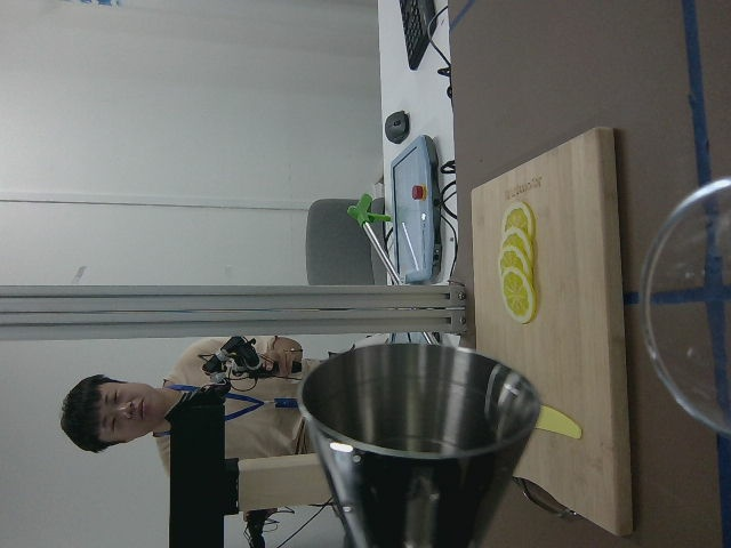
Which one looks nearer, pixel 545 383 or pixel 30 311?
pixel 545 383

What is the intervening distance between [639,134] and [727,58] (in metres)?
0.083

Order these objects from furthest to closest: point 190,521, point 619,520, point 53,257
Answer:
point 53,257, point 190,521, point 619,520

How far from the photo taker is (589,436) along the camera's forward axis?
45.1 cm

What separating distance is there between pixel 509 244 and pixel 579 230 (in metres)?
0.099

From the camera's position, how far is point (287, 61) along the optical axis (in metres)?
2.755

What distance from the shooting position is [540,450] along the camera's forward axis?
1.706 feet

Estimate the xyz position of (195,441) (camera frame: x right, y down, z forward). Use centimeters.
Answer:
(-38.8, 37.5, 121.2)

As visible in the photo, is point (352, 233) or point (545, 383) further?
point (352, 233)

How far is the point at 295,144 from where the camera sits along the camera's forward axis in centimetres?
273.0

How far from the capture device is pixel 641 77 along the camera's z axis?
0.414m

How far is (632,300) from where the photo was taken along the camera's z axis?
0.426 meters

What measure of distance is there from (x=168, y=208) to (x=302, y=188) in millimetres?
654

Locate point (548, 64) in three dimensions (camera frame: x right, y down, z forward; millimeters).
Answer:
(183, -214, 533)

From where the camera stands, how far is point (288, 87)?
2.747 meters

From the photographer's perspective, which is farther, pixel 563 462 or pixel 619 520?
pixel 563 462

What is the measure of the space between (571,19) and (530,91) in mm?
84

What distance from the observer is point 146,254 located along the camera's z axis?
8.186 ft

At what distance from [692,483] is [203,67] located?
9.108 feet

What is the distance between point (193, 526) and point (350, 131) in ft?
6.945

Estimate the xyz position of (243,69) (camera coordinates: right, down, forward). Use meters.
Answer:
(-0.621, -1.058, 2.699)

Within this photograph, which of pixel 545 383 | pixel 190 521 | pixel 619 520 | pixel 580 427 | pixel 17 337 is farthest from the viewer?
pixel 190 521

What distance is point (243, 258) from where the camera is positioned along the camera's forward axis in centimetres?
260.8
